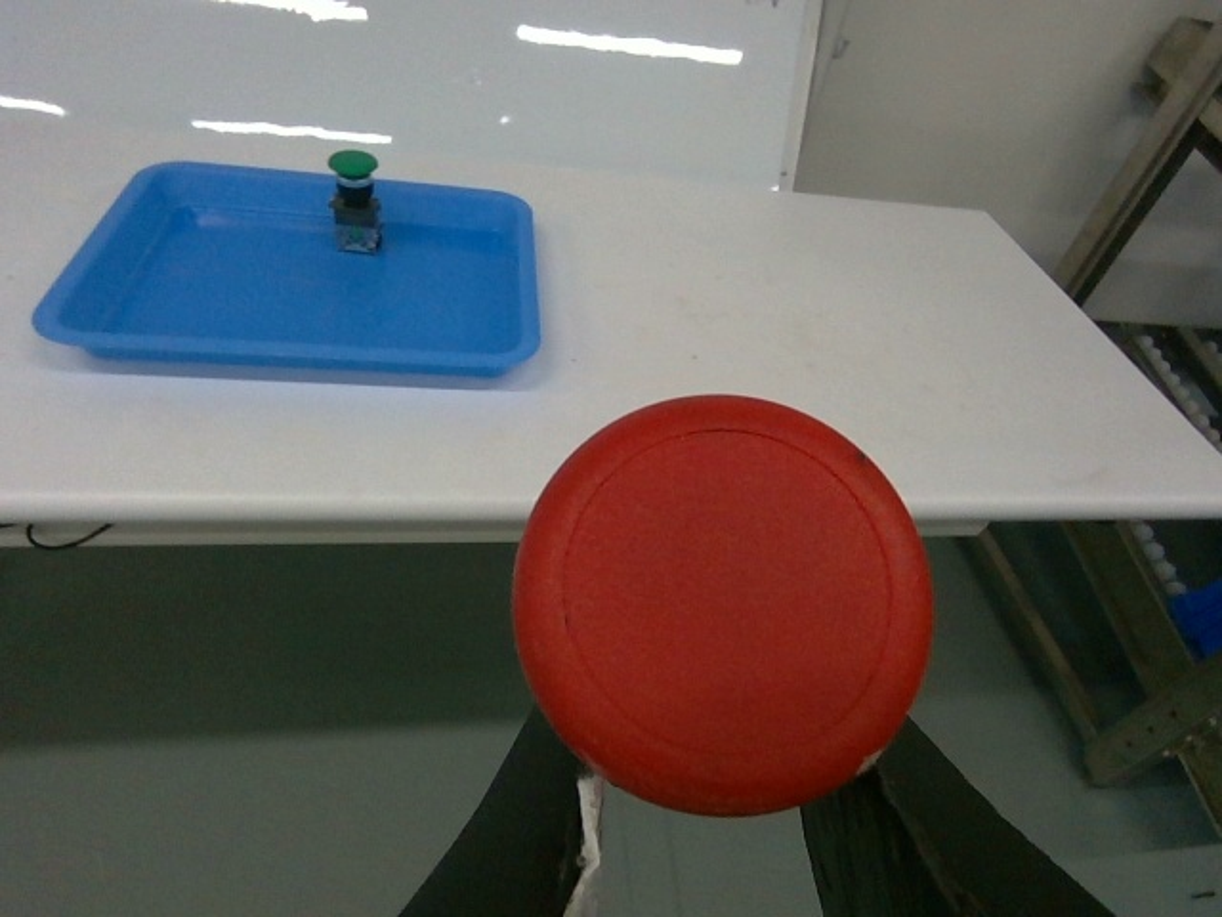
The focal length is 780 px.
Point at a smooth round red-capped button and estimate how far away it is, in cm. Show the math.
Location: (722, 597)
Endpoints: (514, 605), (930, 605)
Apparent span = 930 - 514 = 416 px
Actual span ~ 3.7 cm
Distance from the camera = focal length * actual span / apparent span = 780 * 3.7 / 416 = 6.9 cm
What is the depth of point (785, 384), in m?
0.639
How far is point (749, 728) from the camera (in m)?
0.064
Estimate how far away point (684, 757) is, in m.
0.063
